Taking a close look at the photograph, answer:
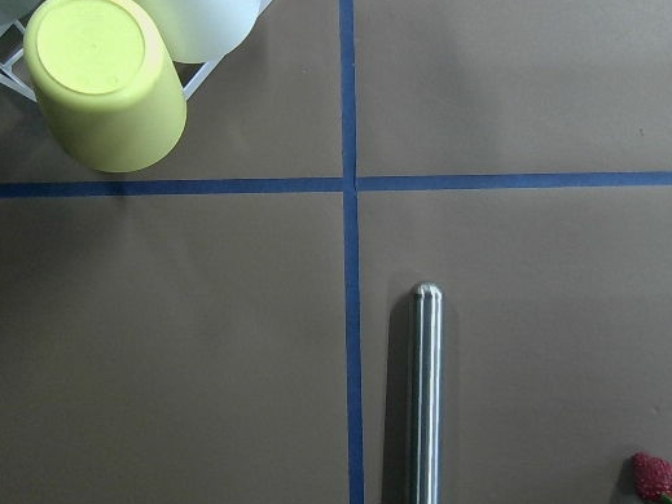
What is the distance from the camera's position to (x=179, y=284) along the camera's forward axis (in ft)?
1.34

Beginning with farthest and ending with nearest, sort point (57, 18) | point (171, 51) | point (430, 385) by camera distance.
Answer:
1. point (430, 385)
2. point (171, 51)
3. point (57, 18)

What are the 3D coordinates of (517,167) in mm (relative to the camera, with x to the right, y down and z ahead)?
(125, -58, 411)

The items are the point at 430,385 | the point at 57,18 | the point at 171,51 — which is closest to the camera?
the point at 57,18

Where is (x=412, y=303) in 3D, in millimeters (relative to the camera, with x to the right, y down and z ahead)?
(51, 34, 399)

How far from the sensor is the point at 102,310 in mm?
410

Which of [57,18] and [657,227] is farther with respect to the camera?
[657,227]

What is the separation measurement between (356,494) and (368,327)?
11.1cm

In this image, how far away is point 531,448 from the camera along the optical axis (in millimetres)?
404

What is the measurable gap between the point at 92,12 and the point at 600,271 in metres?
0.34

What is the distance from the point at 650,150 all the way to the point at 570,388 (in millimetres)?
173

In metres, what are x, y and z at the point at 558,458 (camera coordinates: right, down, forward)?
(0.150, 0.139, 0.403)

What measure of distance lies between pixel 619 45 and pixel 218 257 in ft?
1.03

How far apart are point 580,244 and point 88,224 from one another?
33.5 centimetres

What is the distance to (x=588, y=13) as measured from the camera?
1.361ft

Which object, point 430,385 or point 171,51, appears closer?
point 171,51

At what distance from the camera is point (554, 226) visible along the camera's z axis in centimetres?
41.0

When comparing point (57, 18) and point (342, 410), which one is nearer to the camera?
point (57, 18)

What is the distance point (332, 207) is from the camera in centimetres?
41.1

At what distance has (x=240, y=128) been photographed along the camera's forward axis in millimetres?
414

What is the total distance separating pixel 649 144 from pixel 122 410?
0.40 m

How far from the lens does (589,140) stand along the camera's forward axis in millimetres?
412

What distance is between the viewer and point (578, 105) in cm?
41.2
